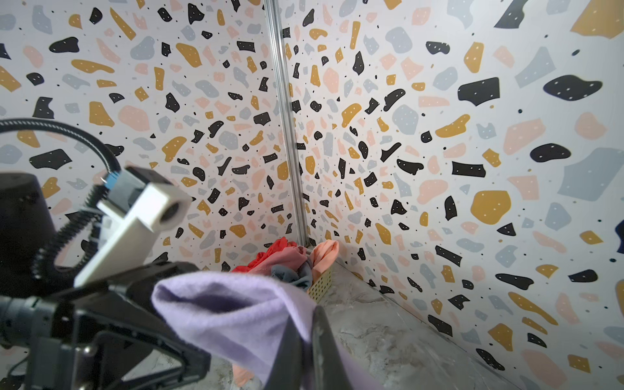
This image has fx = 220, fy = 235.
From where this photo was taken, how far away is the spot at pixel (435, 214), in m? ~0.472 m
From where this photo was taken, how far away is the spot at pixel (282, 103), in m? ~0.728 m
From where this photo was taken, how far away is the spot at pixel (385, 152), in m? ~0.522 m
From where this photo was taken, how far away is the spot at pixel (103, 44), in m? ~0.479 m
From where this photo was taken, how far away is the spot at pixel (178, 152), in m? ~0.604 m
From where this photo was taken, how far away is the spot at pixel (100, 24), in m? ~0.470 m
